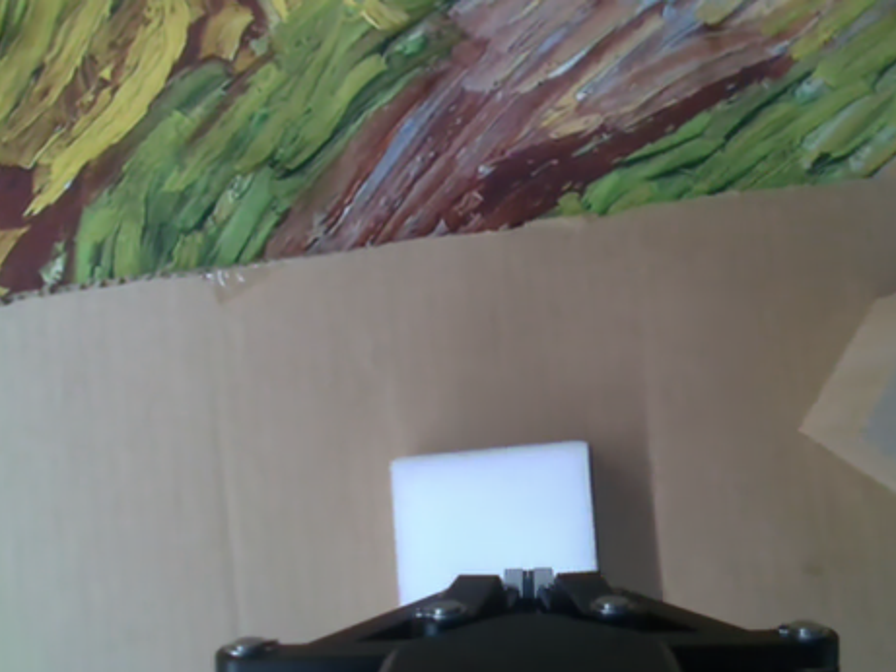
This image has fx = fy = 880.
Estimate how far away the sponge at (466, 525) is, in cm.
30.2
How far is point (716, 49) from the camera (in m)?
0.352
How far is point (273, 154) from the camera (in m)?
0.348
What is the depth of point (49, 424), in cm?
33.6
